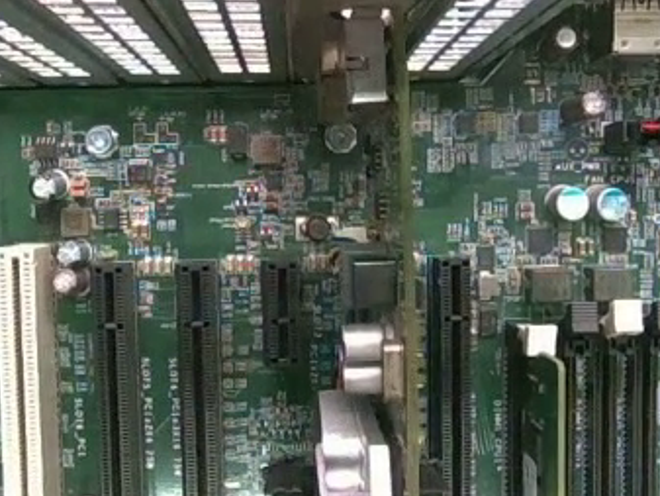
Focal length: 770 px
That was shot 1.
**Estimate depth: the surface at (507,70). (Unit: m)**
~0.191 m

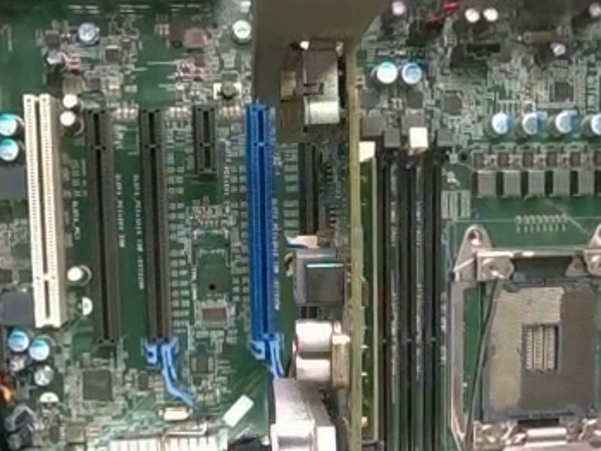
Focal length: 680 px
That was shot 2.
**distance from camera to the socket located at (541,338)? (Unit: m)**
~0.286 m

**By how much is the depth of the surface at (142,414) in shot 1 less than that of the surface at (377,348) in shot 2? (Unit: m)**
0.082 m

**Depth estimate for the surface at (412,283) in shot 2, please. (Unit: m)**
~0.274 m

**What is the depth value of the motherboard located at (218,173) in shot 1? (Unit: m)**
~0.189 m

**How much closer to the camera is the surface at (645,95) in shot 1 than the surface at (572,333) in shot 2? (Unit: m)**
0.093 m

